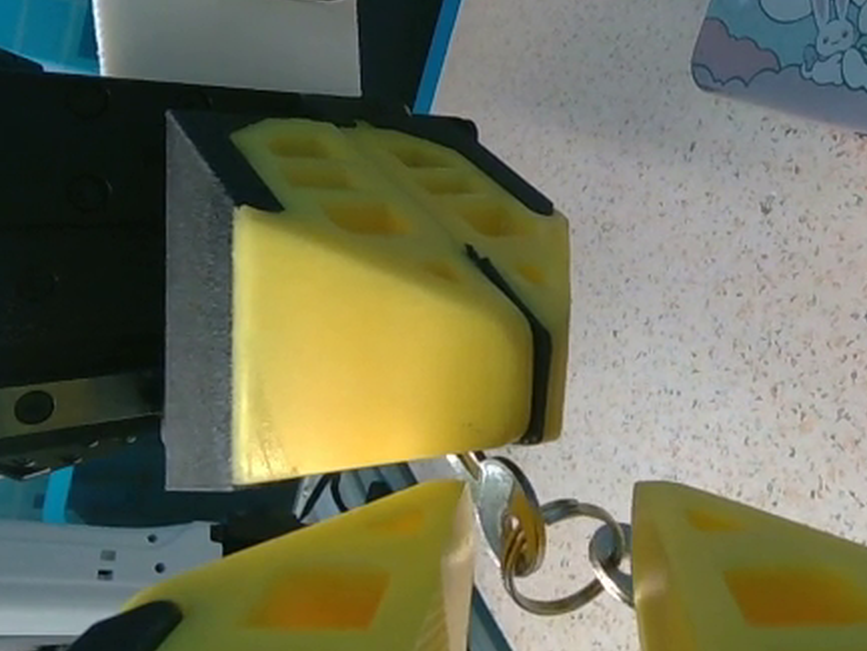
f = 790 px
Does the extended centerline of the gripper come within 2 centimetres of the small thin metal key at (485, 479)? Return a boolean.
Answer:
true
tcp to the small thin metal key at (485, 479) along the approach axis, how far
Report lengths in centimeters.
Answer:
0.5
